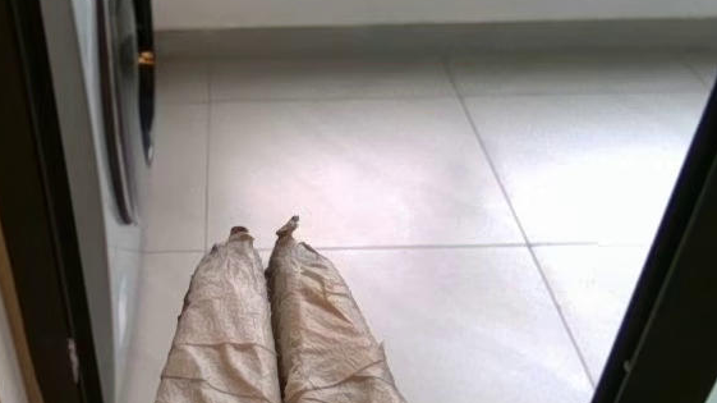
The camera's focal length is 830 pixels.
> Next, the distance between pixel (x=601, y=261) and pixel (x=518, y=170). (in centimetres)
31.8 centimetres.
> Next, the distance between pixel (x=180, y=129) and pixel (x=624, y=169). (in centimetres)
94.7 centimetres.
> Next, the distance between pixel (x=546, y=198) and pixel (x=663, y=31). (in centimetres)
82.1 centimetres.
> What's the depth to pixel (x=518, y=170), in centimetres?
185.9 centimetres.
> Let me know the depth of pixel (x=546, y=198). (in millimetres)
1781 millimetres.
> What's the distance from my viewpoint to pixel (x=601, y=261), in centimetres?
161.2 centimetres.
